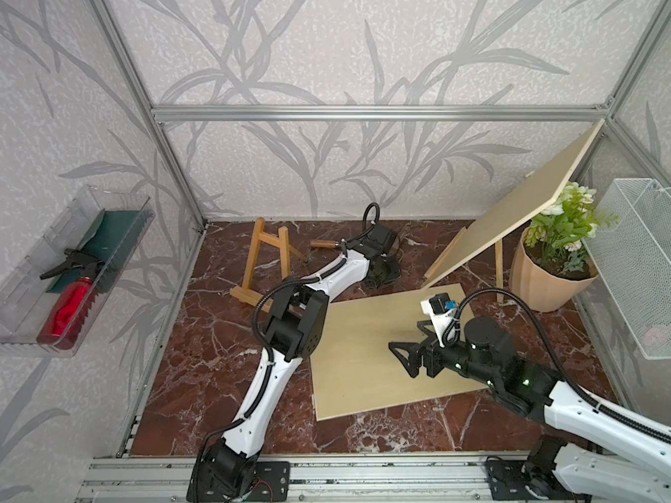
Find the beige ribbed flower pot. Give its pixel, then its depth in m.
(543, 277), 0.869 m
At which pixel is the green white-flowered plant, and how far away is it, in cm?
(563, 230), 84.0 cm
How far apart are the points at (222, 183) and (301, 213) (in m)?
0.266
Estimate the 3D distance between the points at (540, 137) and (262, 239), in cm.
82.2
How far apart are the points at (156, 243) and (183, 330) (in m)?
0.259
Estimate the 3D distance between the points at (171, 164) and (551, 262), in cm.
108.8
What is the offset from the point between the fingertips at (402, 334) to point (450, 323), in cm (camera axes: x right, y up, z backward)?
7.4, 4.1, 10.0
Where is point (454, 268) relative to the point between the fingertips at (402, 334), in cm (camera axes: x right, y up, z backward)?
12.5, 13.1, -7.0
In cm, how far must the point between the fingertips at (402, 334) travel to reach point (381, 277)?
21.4
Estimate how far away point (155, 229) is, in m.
1.024
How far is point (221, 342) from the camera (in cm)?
95.3
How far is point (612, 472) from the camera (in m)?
0.562
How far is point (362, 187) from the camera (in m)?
1.175
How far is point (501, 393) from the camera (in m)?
0.580
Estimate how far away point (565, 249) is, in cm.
93.2
